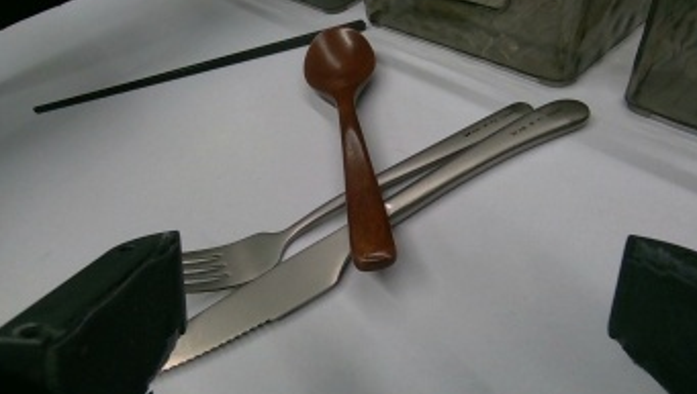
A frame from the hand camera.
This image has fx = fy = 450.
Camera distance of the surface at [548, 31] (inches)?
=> The camera is 8.1 in from the surface at [548, 31].
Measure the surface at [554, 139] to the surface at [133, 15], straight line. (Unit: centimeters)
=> Straight line: 39.3 cm.
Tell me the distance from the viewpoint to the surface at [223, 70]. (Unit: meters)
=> About 0.305 m.
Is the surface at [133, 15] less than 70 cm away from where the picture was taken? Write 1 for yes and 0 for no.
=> 1
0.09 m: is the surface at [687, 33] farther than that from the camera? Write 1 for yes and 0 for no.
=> 1
